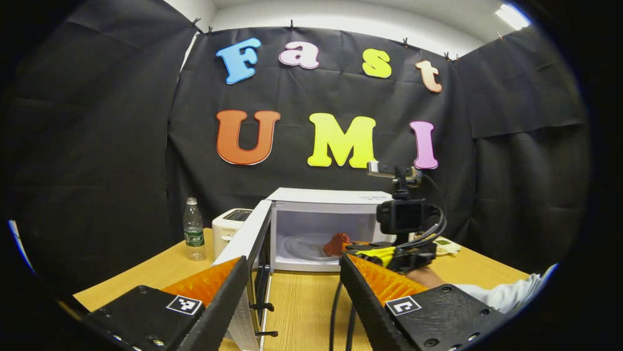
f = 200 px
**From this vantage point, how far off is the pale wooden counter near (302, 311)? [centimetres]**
32 cm.

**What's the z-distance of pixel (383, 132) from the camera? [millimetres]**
929 mm.

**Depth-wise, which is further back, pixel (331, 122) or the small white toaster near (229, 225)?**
Pixel (331, 122).

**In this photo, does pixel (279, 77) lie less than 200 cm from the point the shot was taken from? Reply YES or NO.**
YES.

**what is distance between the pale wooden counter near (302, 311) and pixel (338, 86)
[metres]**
1.04 m.

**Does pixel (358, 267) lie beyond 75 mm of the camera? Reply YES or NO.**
YES.

